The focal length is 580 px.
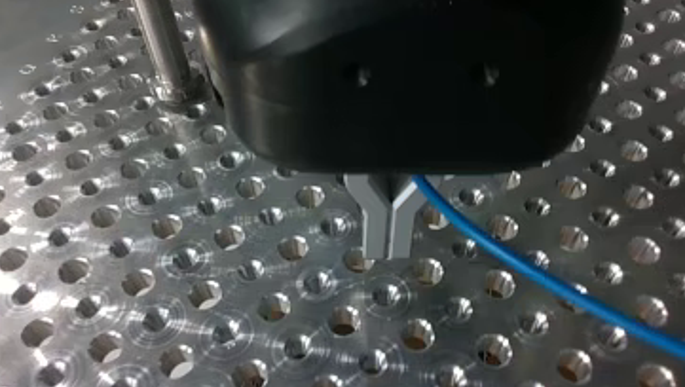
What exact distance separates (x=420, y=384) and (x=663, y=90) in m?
0.14

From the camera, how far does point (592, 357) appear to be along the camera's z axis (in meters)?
0.15

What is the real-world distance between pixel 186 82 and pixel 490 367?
141mm

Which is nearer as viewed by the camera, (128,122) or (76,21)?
(128,122)

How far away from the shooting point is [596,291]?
15.9 centimetres

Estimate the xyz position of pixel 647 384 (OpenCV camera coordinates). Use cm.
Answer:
(7.8, 4.9, 14.6)

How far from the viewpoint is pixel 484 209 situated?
0.18 metres

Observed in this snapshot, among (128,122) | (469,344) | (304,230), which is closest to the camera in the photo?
(469,344)

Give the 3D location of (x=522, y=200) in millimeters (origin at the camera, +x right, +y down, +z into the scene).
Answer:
(56, 2, 180)

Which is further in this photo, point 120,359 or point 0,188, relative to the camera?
point 0,188

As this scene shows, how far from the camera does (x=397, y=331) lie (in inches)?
6.05

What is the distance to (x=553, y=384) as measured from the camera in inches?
5.65

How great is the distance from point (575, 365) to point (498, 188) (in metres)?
0.06

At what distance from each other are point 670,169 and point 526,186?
4.8cm

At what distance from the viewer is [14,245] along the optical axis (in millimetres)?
175

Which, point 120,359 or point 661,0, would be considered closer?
point 120,359

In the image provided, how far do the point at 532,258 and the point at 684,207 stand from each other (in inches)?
2.07

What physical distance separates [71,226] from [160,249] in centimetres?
3.1

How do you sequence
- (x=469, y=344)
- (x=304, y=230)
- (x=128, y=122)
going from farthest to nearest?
(x=128, y=122) > (x=304, y=230) > (x=469, y=344)

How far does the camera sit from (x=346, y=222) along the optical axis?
0.18 m

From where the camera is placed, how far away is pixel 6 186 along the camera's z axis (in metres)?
0.19

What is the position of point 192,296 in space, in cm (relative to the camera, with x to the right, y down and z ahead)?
(-4.2, 2.9, 16.3)

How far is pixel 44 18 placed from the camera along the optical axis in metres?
0.25
